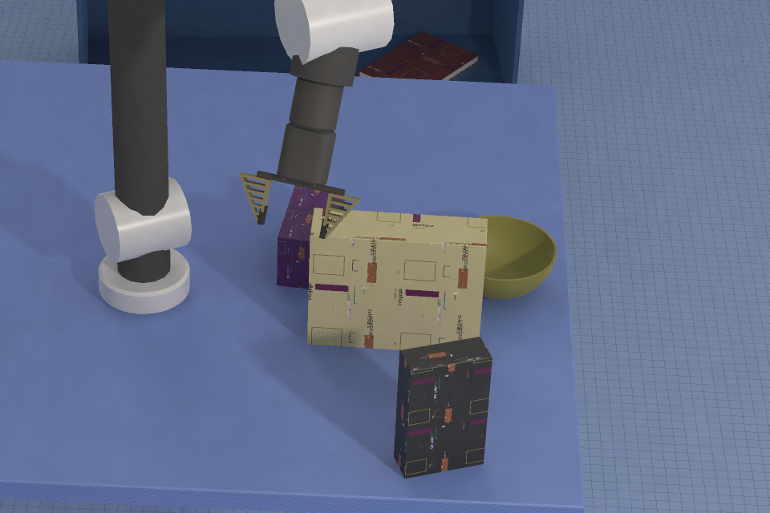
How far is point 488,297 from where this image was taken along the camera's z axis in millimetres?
2954

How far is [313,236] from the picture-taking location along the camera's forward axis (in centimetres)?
278.3

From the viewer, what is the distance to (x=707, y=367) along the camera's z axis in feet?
12.865

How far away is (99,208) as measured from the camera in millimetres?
2887

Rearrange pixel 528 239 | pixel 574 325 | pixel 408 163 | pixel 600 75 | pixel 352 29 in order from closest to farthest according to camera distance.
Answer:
pixel 352 29
pixel 528 239
pixel 408 163
pixel 574 325
pixel 600 75

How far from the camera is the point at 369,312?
284.5 cm

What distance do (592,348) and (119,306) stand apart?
1.254 meters

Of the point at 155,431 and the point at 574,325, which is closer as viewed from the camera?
the point at 155,431

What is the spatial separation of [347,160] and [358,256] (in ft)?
1.482

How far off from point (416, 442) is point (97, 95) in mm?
942

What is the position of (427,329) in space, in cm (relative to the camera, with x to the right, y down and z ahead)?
(5.4, 9.2, 285.6)

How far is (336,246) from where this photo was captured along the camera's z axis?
279.0cm

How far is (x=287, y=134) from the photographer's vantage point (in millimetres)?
2409

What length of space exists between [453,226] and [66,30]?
2.132m

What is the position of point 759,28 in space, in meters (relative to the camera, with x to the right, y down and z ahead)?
(0.798, -0.487, 4.884)

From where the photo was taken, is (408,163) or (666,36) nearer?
(408,163)

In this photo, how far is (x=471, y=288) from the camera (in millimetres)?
2815
